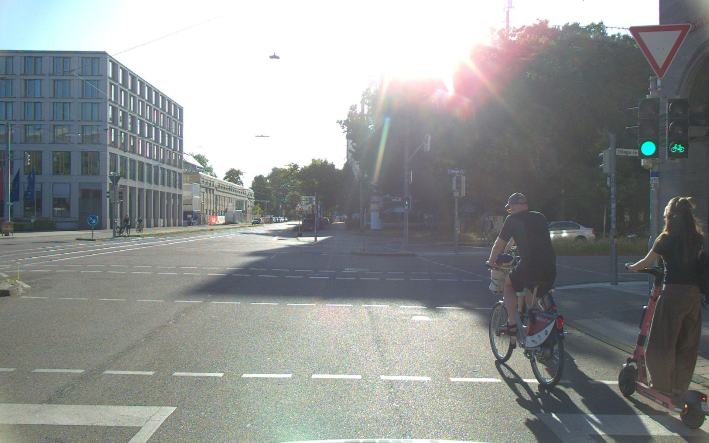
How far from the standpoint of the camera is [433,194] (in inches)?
1935

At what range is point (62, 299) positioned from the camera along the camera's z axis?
10.9 meters

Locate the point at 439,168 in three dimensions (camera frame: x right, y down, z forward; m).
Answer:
(5.79, -3.42, 43.29)

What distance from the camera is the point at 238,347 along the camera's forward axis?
732 cm

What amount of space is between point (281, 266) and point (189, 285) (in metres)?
5.72

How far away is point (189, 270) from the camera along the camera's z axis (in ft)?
56.6

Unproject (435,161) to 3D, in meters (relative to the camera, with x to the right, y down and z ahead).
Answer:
(5.51, -3.98, 43.74)

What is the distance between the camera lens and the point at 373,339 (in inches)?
314

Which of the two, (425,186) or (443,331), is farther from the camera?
(425,186)

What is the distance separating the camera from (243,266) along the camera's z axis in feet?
61.6

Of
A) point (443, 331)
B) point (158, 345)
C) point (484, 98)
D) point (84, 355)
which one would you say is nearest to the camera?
point (84, 355)

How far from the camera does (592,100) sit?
51721mm

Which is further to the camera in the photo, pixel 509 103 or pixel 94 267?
pixel 509 103

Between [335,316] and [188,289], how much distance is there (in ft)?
14.7

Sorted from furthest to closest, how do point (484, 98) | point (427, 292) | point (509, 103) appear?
point (484, 98), point (509, 103), point (427, 292)

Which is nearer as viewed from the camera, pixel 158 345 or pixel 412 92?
pixel 158 345

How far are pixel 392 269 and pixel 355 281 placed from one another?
11.7 ft

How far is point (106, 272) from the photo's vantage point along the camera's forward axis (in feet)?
52.8

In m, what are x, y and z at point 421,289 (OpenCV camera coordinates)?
(1.42, 1.58, 13.87)

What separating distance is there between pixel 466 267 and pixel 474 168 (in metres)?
24.3

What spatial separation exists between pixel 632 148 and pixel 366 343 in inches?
382

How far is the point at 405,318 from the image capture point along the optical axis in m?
9.72

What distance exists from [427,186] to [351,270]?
2707cm
